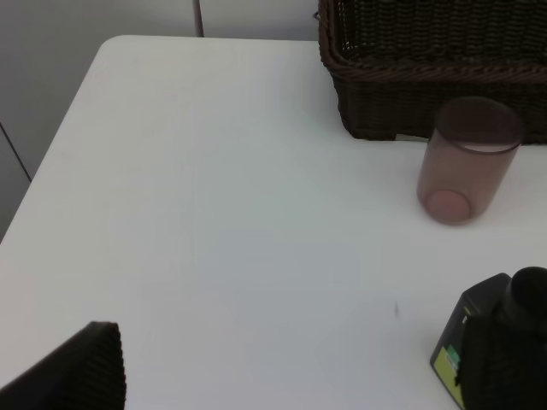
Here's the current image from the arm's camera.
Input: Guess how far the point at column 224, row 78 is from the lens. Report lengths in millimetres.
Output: about 598 mm
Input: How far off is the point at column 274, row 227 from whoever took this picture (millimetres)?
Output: about 457 mm
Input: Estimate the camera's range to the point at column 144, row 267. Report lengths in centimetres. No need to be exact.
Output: about 43 cm
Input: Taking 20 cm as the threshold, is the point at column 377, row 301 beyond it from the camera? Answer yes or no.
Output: yes
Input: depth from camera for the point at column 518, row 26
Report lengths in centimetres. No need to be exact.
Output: about 58 cm
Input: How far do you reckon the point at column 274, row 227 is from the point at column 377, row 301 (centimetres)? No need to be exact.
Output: about 11 cm
